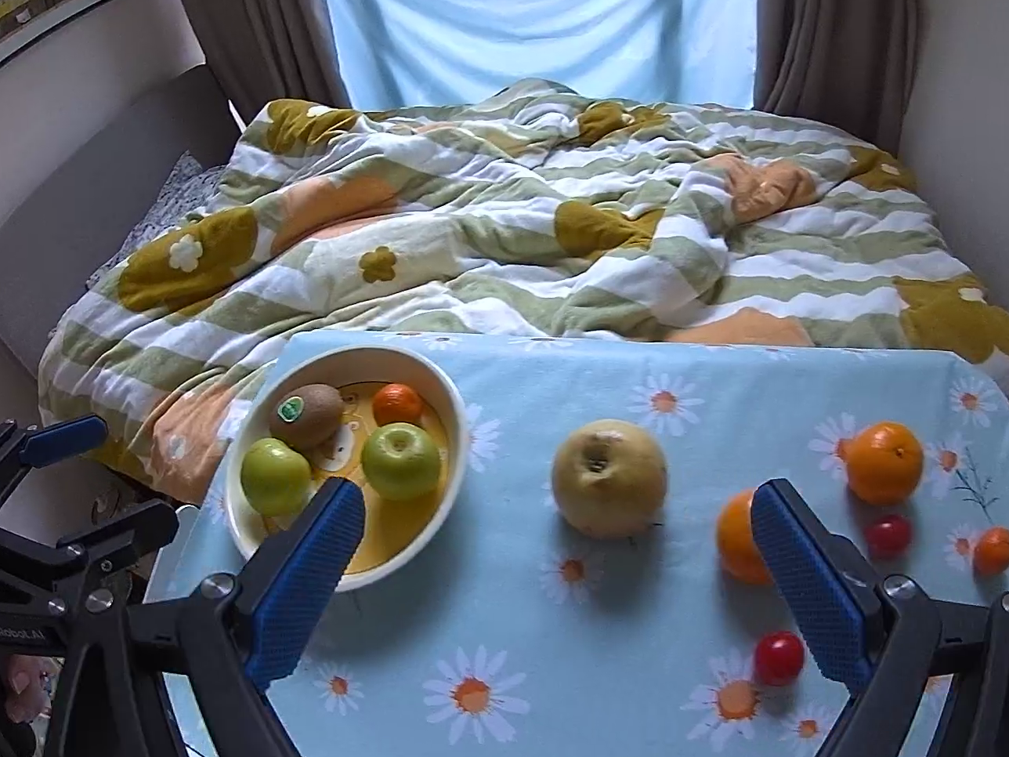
Question: Of the small red tomato near [780, 652] and the pear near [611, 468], how many sit further left in the photo than the pear: one or none?
Answer: none

Question: A list of the two items meant to run from left to right was accidentally written right to left. Which item heads that mistaken list, the pear or the small red tomato near [780, 652]?
Answer: the small red tomato

Question: If objects in the photo were listed from top to bottom, which of the pear or the small red tomato near [780, 652] would come later?
Answer: the small red tomato

